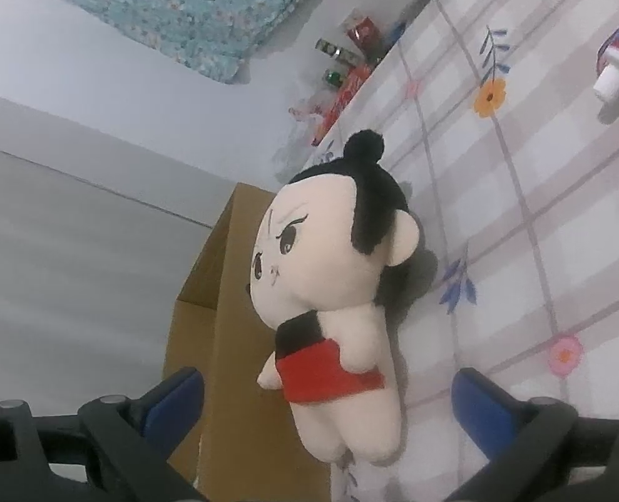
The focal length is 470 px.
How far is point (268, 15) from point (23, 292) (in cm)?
136.6

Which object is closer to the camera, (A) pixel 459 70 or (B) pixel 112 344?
(A) pixel 459 70

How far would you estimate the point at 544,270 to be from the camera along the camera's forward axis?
0.806 feet

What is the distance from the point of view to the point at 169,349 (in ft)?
2.298

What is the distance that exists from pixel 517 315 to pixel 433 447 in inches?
3.96

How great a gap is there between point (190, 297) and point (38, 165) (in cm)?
127.2

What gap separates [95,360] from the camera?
1.351m

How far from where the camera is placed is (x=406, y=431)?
30.4cm

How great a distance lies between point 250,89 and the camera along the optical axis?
1982 millimetres

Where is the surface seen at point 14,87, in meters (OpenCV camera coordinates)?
(-1.071, -0.602, 1.385)

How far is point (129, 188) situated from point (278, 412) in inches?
58.92

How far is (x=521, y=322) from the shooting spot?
248 millimetres

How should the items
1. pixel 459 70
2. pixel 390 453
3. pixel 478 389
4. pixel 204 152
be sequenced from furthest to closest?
pixel 204 152, pixel 459 70, pixel 390 453, pixel 478 389

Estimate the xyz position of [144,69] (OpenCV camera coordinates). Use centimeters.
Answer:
(-67.8, -75.0, 174.6)

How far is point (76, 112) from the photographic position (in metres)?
1.476

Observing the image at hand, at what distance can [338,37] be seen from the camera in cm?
177.8

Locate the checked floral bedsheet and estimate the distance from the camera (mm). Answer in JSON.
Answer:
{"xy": [571, 234], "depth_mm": 234}
